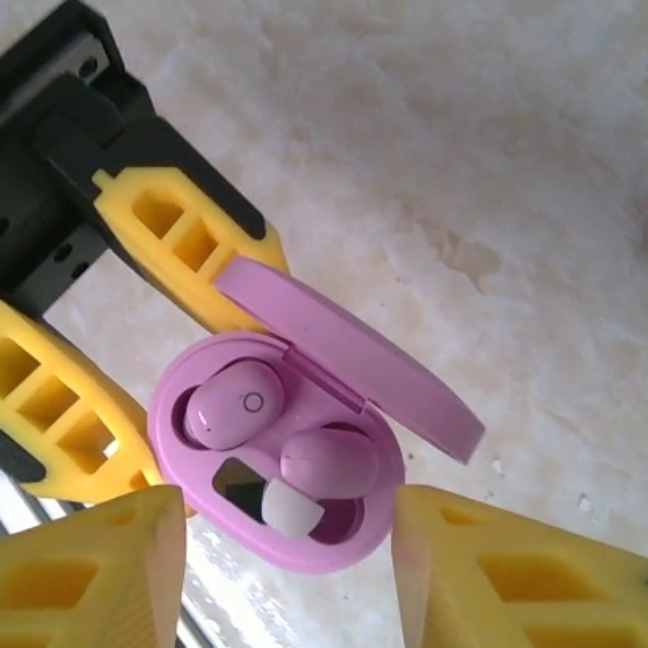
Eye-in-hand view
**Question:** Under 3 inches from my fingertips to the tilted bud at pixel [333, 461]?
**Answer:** Yep

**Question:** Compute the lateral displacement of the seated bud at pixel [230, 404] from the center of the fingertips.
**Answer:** 0.5 inches to the left, roughly.

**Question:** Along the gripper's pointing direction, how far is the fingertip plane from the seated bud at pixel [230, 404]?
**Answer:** About 1.4 inches along the axis.

